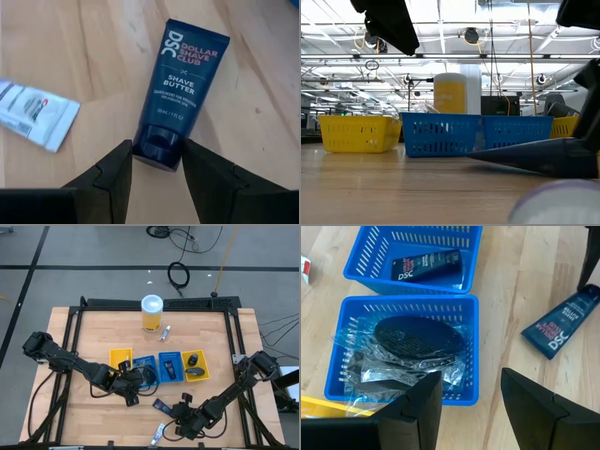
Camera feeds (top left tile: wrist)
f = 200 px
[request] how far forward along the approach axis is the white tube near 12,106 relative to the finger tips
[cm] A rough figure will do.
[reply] ~3 cm.
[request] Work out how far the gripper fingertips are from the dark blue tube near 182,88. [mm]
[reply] ~37 mm.
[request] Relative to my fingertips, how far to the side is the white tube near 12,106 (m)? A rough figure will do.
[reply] Left 0.09 m.
